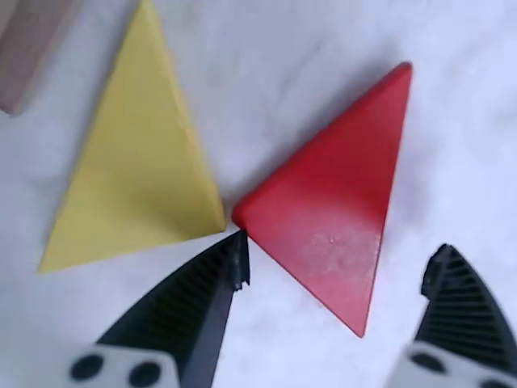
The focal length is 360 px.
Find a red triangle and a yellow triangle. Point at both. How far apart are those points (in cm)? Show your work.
Red triangle: at (332, 211), depth ≈ 11.4 cm
Yellow triangle: at (133, 170), depth ≈ 11.1 cm
Difference in the image plane ≈ 6.3 cm
Depth difference = 11.4 − 11.1 = 0.3 cm
Straight-line distance = √(difference in the image plane² + depth difference²) = √(6.3² + 0.3²) = 6.3 cm
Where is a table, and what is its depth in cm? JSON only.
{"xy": [453, 96], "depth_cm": 10.6}
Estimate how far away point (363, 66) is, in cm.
10.3
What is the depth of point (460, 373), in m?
0.072
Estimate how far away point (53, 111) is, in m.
0.109
